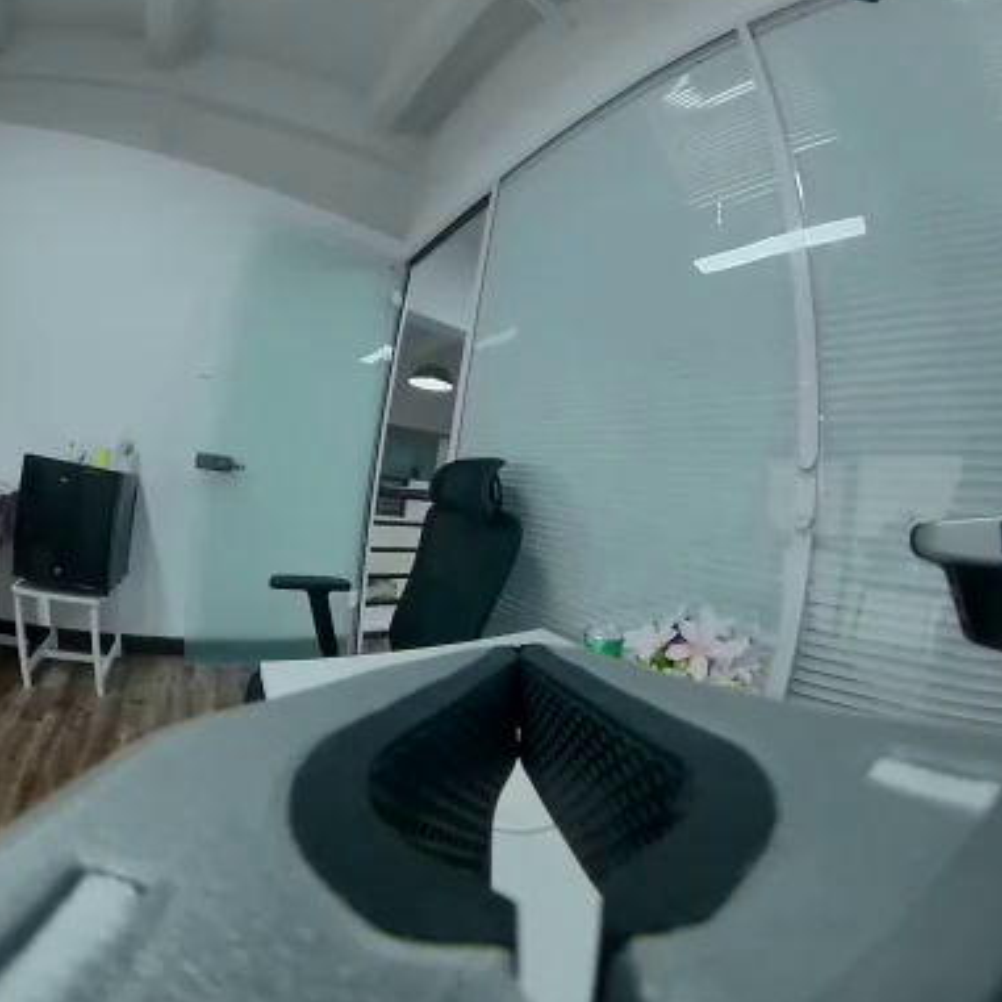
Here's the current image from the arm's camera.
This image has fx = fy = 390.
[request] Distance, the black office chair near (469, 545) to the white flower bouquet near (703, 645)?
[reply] Approx. 71.4 cm.
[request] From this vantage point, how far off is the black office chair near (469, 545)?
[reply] Approx. 104.1 cm.
